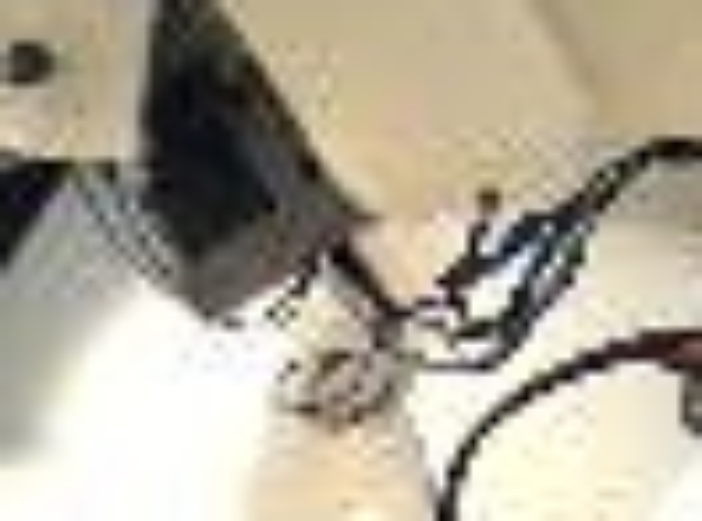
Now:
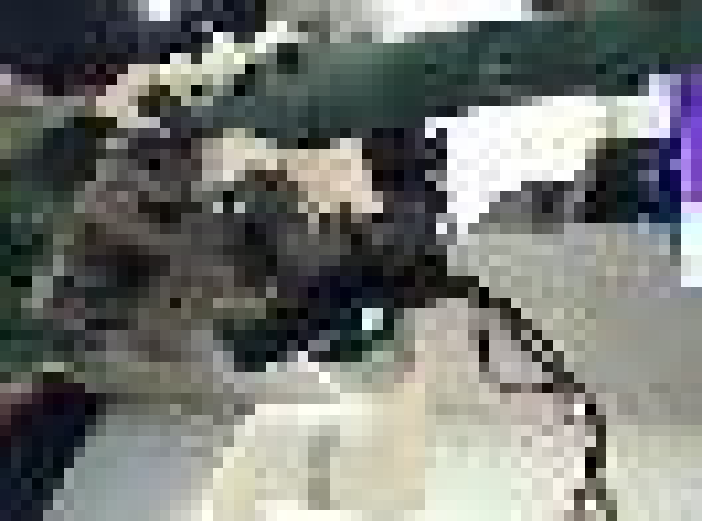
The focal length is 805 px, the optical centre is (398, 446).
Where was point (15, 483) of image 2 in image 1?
out of view
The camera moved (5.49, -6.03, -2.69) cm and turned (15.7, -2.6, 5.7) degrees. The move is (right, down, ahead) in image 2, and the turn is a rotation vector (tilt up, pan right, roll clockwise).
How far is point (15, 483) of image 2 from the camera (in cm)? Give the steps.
Same point in image 1: out of view, so can't triangulate
Depth ≈ 317.2 cm
